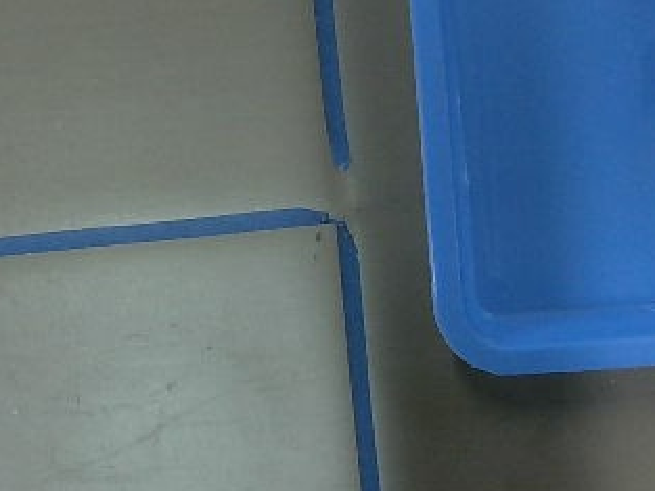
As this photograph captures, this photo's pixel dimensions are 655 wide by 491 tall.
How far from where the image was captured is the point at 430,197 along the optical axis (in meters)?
0.47

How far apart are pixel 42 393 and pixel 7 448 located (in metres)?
0.04

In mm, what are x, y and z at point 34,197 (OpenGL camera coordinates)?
(-156, 26, -509)

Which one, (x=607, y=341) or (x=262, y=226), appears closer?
(x=607, y=341)

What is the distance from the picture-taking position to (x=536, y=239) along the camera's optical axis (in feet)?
1.67

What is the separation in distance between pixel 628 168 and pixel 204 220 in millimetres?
222

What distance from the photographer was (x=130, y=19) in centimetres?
50.1

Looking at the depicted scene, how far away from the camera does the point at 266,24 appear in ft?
1.64

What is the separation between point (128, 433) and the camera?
1.706 ft

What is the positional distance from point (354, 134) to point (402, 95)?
3.2 centimetres

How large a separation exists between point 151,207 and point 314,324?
0.348 feet

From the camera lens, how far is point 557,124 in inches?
19.85

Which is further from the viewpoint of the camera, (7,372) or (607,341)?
(7,372)

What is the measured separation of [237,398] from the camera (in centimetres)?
51.8

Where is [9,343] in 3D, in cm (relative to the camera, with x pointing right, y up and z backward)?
(-17.0, -5.3, -51.6)

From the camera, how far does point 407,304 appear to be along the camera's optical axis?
0.51 m

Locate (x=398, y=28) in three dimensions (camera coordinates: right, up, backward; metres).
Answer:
(0.037, 0.113, -0.501)

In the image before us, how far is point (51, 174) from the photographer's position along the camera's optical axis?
508 millimetres

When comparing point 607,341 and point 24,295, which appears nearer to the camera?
point 607,341

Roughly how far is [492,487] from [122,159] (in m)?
0.26

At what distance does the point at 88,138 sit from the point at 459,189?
195 millimetres
